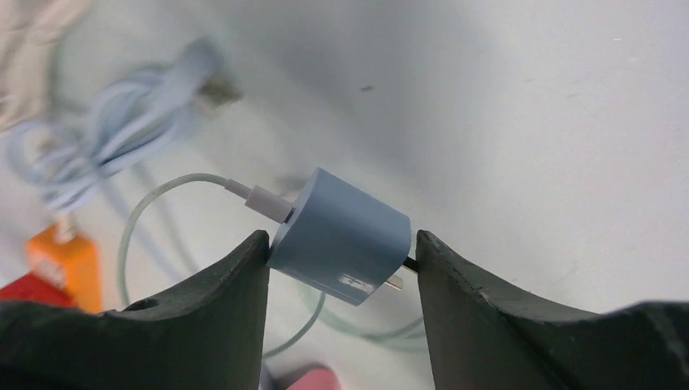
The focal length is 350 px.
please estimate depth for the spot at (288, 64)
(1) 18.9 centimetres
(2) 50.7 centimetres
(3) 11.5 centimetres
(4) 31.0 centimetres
(1) 18.9 centimetres
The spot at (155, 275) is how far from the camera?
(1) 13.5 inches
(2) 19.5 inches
(1) 13.5 inches
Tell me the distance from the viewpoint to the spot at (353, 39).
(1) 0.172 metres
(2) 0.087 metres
(1) 0.172 metres
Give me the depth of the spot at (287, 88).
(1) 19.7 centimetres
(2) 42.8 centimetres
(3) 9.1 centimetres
(1) 19.7 centimetres
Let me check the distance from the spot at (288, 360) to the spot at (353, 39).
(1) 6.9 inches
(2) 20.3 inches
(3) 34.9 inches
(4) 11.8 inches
(4) 11.8 inches
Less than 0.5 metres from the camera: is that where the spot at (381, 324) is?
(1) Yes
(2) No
(1) Yes
